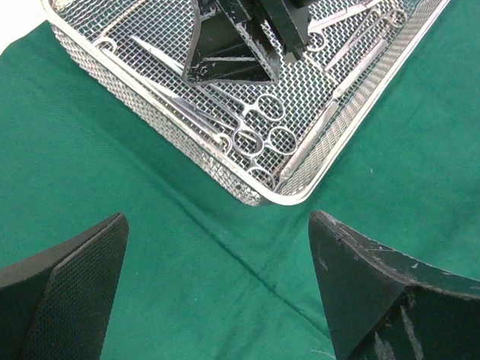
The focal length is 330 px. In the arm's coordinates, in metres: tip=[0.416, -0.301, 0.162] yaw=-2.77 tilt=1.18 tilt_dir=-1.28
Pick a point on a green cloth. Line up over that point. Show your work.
Green cloth: at (27, 157)
Spot straight below the gripper: (188, 247)
Error right in the image ≈ -0.137 m
Error up in the image ≈ 0.070 m
Image right, in the arm's axes = (cos(yaw), sin(yaw)) = (cos(-2.77), sin(-2.77)) = (-0.932, -0.363)
Image up, in the arm's axes = (-sin(yaw), cos(yaw)) = (0.363, -0.932)
Move = error right × image right + error up × image up = -0.137 × (-0.932, -0.363) + 0.070 × (0.363, -0.932) = (0.153, -0.016) m
New position = tip + move = (0.416, -0.301) + (0.153, -0.016) = (0.569, -0.317) m
Length of the move = √(0.153² + (-0.016)²) = 0.154 m
Lined up before the move (within 0.02 m)? 0.154 ≥ 0.02, so no
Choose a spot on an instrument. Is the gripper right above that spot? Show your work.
Instrument: at (319, 24)
Spot straight below the gripper: (188, 247)
Error right in the image ≈ 0.135 m
Error up in the image ≈ 0.239 m
Image right, in the arm's axes = (cos(yaw), sin(yaw)) = (cos(-2.77), sin(-2.77)) = (-0.932, -0.363)
Image up, in the arm's axes = (-sin(yaw), cos(yaw)) = (0.363, -0.932)
Move = error right × image right + error up × image up = 0.135 × (-0.932, -0.363) + 0.239 × (0.363, -0.932) = (-0.039, -0.272) m
New position = tip + move = (0.416, -0.301) + (-0.039, -0.272) = (0.377, -0.573) m
Length of the move = √((-0.039)² + (-0.272)²) = 0.275 m
Lined up (within 0.02 m)? 0.275 ≥ 0.02, so no
